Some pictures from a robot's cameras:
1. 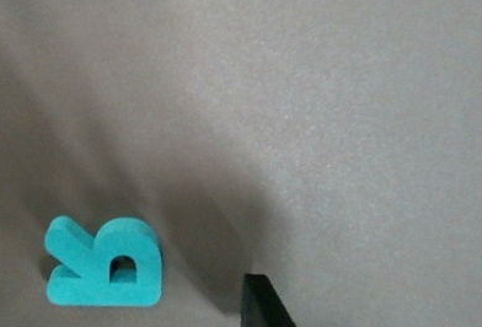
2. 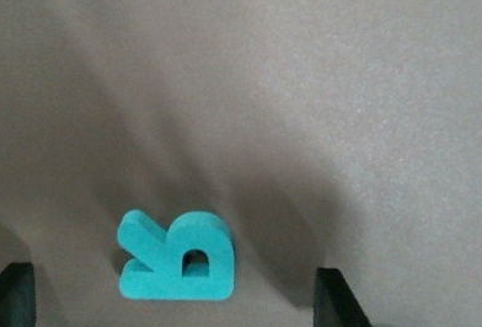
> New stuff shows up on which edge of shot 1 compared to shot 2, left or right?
right
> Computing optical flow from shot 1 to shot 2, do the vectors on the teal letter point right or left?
right
